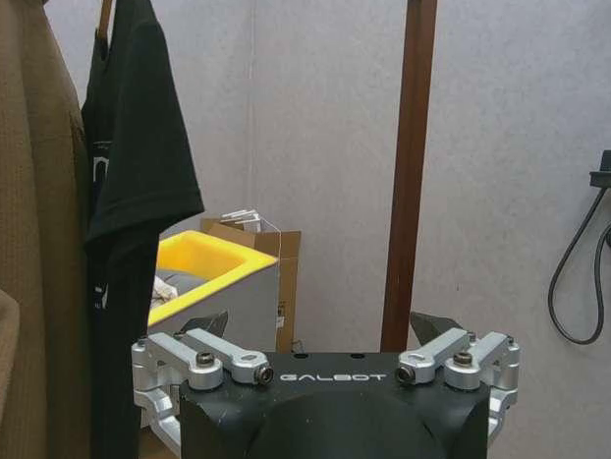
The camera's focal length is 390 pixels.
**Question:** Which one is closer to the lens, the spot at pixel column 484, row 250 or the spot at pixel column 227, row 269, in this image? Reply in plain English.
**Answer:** Between the spot at pixel column 484, row 250 and the spot at pixel column 227, row 269, the lens is nearest to the spot at pixel column 484, row 250.

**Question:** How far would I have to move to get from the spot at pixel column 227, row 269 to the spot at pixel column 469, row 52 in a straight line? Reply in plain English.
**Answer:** Between the spot at pixel column 227, row 269 and the spot at pixel column 469, row 52, the distance is 1.28 meters.

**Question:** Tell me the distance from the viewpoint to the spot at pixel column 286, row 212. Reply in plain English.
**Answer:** The spot at pixel column 286, row 212 lies at roughly 2.25 meters from the camera.

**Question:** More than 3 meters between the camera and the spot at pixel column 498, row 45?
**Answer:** No

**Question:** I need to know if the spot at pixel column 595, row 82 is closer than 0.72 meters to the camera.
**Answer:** No

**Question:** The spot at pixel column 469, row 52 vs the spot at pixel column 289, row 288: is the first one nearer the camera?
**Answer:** Yes

